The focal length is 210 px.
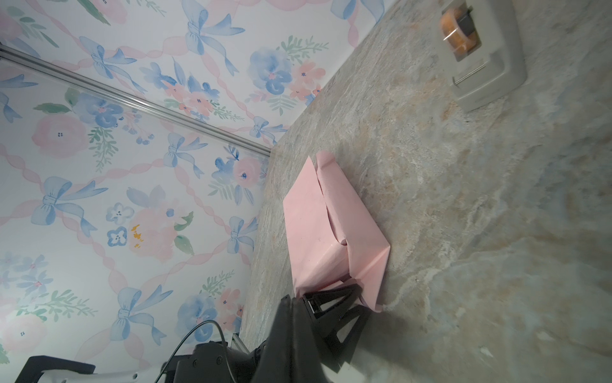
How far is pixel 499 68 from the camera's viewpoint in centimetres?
19.8

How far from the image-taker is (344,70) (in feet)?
1.775

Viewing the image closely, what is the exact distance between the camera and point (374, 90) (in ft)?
1.347

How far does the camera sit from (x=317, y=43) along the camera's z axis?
554 mm

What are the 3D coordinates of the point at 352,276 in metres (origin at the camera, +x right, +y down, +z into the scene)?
(0.085, 0.107, 0.289)

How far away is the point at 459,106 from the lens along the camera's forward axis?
0.239 m

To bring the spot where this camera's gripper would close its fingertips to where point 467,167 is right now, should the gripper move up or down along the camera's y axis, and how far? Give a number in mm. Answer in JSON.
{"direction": "up", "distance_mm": 75}

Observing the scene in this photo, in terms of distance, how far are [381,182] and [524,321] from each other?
0.203m

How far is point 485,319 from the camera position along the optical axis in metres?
0.186

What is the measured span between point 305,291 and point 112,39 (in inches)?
33.10

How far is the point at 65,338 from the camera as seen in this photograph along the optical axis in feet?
1.989

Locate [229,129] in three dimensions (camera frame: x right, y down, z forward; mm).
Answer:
(-266, -258, 954)

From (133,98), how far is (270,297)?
0.856 meters

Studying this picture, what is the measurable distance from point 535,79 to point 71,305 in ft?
3.437

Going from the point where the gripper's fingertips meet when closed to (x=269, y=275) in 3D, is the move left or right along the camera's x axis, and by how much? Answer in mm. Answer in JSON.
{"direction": "left", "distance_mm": 58}

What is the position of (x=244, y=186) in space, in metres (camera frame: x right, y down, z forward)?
(-0.205, -0.021, 0.974)

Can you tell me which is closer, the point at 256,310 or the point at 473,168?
the point at 473,168

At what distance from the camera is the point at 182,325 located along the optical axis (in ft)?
2.431

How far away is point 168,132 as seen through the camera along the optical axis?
2.902 feet

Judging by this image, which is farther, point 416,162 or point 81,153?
point 81,153

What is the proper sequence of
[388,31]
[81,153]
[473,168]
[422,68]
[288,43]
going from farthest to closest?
[81,153] → [288,43] → [388,31] → [422,68] → [473,168]

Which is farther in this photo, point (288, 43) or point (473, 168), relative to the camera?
point (288, 43)

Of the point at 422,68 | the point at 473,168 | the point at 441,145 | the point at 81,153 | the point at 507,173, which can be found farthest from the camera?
the point at 81,153

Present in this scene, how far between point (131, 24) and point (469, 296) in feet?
2.877

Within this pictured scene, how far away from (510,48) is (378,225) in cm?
22.2

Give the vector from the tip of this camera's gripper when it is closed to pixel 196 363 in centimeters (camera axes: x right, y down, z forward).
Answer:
(-9.0, 10.7, 11.5)

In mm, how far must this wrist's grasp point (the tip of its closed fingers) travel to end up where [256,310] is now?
647
